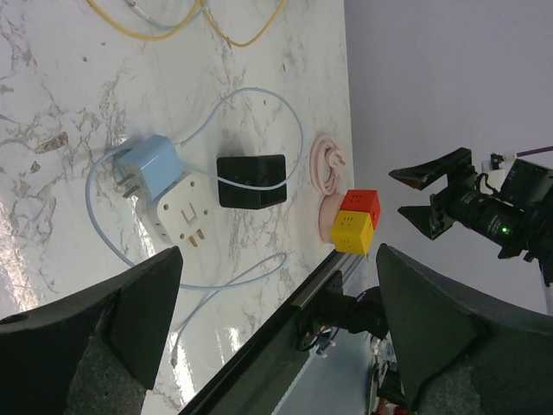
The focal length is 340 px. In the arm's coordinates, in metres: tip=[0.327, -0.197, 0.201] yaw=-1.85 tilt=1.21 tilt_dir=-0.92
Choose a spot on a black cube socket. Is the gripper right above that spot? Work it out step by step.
Black cube socket: pixel (260, 170)
Going straight down, the gripper lands at: (62, 230)
Offset right in the image ≈ 0.177 m
Offset up in the image ≈ 0.054 m
Image right, in the arm's axes = (cos(yaw), sin(yaw)) = (cos(-1.85), sin(-1.85)) = (-0.276, -0.961)
Image up, in the arm's axes = (-sin(yaw), cos(yaw)) = (0.961, -0.276)
Move = offset right × image right + offset up × image up = 0.177 × (-0.276, -0.961) + 0.054 × (0.961, -0.276) = (0.003, -0.185) m
New position = tip + move = (0.327, -0.197) + (0.003, -0.185) = (0.330, -0.382) m
Distance to move = √(0.003² + (-0.185)²) = 0.185 m
Lined up (within 0.02 m)? 0.185 ≥ 0.02, so no
